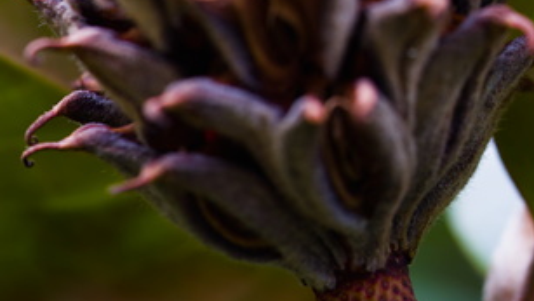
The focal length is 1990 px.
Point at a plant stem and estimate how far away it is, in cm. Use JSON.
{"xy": [373, 300], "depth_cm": 18.7}
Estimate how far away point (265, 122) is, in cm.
17.2
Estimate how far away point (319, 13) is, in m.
0.172
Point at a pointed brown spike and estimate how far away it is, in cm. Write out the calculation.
Pixel: (242, 211)
Endpoints: (157, 159), (333, 274)
Apparent size = √((333 − 157)² + (274 − 159)²) = 210 px
Real size ≈ 1.9 cm
Distance = focal length × real size / apparent size = 1990 × 1.9 / 210 = 18.0 cm
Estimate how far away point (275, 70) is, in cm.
17.4
